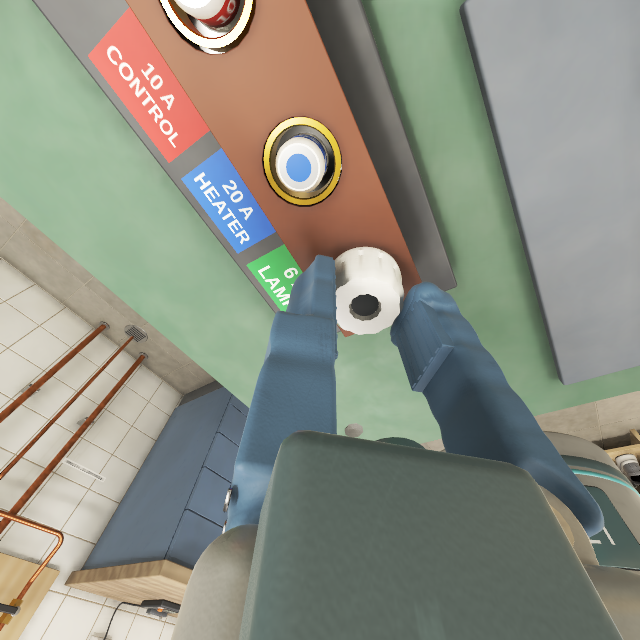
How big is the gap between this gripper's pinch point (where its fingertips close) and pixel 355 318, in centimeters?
2.2

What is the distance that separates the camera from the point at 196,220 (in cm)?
21.6

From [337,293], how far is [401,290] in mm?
30

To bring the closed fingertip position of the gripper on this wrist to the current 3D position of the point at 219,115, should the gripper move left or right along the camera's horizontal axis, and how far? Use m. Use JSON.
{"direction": "left", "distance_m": 0.048}

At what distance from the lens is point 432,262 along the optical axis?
199 millimetres

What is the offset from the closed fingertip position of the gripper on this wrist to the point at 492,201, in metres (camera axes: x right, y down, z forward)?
(0.110, -0.061, 0.042)

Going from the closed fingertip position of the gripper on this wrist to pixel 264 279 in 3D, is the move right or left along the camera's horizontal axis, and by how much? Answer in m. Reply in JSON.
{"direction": "left", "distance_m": 0.047}

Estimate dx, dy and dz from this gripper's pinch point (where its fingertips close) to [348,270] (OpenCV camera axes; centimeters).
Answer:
(0.9, -0.6, -1.5)

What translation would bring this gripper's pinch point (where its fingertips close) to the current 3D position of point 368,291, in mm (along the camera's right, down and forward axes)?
(18, 4, -15)

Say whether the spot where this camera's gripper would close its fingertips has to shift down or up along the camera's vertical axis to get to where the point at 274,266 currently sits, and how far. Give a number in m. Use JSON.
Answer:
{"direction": "up", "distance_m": 0.021}

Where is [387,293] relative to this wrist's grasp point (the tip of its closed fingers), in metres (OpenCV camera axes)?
(0.027, 0.005, -0.015)

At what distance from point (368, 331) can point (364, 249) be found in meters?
0.042

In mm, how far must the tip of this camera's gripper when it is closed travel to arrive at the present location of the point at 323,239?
26

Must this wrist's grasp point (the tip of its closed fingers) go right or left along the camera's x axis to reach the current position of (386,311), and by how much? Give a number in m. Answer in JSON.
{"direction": "right", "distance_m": 0.028}

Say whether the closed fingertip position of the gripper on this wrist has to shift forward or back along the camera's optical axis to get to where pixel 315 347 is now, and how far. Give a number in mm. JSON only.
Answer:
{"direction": "back", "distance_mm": 66}

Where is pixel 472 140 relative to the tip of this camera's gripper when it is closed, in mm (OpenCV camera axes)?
(87, -90, 23)

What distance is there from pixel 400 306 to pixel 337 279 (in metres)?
0.033

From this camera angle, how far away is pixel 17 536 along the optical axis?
1001 mm

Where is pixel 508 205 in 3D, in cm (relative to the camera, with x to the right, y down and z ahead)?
(12.6, -7.6, 19.2)

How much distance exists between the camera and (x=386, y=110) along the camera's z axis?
151 millimetres
